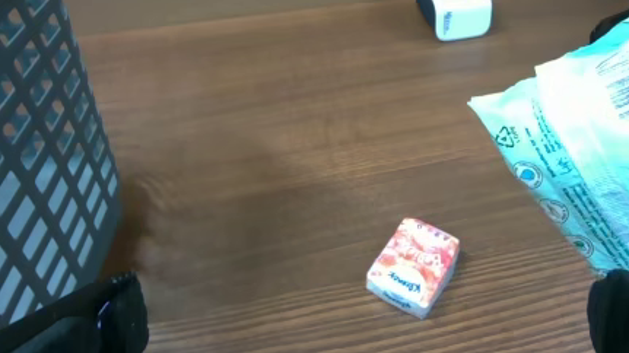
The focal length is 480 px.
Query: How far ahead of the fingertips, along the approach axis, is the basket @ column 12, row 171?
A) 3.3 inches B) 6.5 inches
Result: B
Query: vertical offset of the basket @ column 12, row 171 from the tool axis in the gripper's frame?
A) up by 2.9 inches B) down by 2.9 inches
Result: B
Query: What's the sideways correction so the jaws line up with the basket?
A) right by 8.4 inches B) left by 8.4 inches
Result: B
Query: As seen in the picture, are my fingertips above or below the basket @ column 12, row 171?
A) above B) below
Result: B
